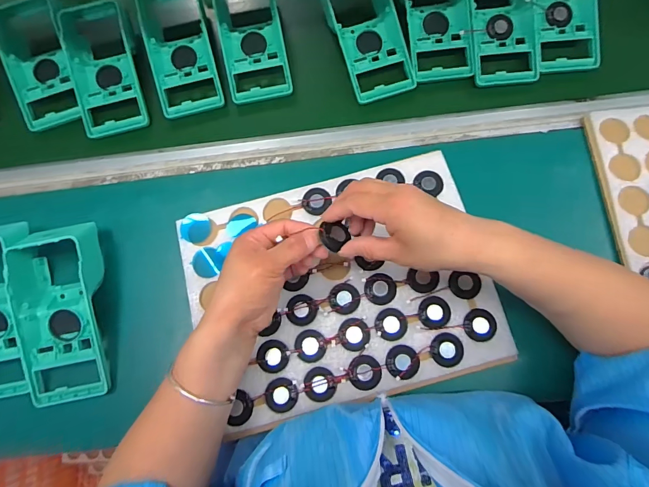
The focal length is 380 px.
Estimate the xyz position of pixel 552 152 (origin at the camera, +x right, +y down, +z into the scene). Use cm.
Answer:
(28.0, -11.2, 46.4)

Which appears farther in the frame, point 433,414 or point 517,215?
point 517,215

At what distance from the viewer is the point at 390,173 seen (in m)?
0.452

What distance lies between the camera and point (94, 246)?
17.16 inches

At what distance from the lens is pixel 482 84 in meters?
0.488

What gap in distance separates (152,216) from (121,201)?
1.70 inches

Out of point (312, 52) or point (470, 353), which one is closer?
point (470, 353)

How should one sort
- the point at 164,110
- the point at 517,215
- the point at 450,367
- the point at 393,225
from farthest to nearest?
the point at 164,110 → the point at 517,215 → the point at 450,367 → the point at 393,225

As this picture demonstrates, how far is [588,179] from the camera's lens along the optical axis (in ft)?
1.473

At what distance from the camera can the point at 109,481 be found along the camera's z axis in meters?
0.308

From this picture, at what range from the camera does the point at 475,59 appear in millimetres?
491

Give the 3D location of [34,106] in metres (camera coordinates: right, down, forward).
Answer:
(-0.390, -0.184, 0.526)

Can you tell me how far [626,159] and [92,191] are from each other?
0.650 m

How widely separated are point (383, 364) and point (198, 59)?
17.84 inches

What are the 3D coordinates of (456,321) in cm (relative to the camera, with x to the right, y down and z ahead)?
(14.1, 8.4, 40.5)

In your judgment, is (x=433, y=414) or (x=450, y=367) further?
(x=450, y=367)

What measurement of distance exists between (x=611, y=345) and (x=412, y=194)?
0.200 metres

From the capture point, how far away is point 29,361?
0.415 meters

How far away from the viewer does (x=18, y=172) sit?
516 millimetres

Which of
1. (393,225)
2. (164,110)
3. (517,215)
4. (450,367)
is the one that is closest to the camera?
(393,225)

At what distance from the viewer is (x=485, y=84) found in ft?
1.599

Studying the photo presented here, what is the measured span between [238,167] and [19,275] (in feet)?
0.874

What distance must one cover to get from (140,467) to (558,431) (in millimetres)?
322
